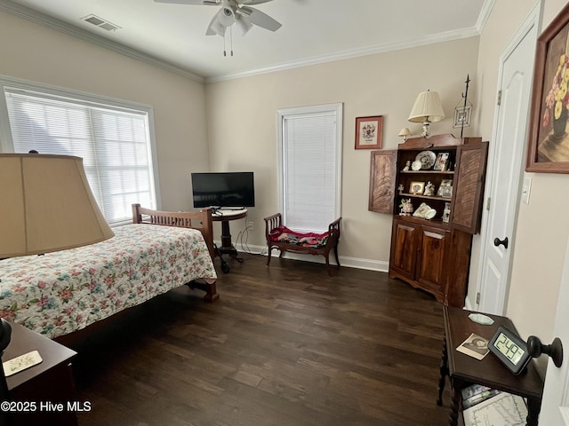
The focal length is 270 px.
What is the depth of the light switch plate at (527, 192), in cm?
137.0
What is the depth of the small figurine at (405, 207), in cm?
320.3
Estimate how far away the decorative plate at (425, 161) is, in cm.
297.7
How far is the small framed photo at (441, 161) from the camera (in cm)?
281.0
